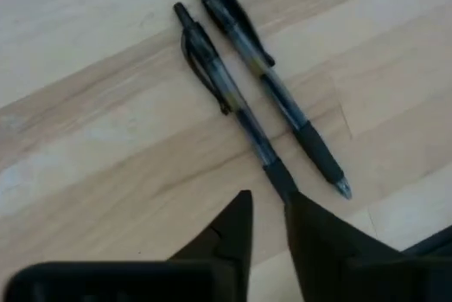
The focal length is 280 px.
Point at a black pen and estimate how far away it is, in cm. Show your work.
Position in the image: (201, 56)
Edges: (221, 108), (242, 96)
Size in the image = √((242 − 221)² + (108 − 96)²) = 24 px
Physical size ≈ 1.3 cm
Distance from the camera = focal length × physical size / size in the image = 280 × 1.3 / 24 = 15.2 cm
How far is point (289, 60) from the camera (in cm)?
15.1
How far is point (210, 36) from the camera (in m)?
0.143
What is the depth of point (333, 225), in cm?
7.4
